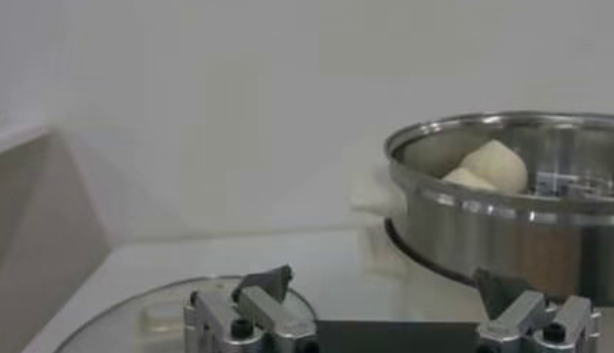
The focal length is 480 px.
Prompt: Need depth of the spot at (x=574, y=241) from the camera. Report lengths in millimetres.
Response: Estimated at 284 millimetres.

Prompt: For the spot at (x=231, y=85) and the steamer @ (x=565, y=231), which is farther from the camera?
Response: The spot at (x=231, y=85) is the more distant one.

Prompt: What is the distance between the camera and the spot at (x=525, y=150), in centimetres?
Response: About 49.6 centimetres from the camera.

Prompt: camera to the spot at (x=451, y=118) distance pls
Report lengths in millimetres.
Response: Roughly 501 millimetres.

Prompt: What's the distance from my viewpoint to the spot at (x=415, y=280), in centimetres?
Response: Roughly 38.3 centimetres.

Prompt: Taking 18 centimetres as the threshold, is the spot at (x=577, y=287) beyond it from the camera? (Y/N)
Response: Y

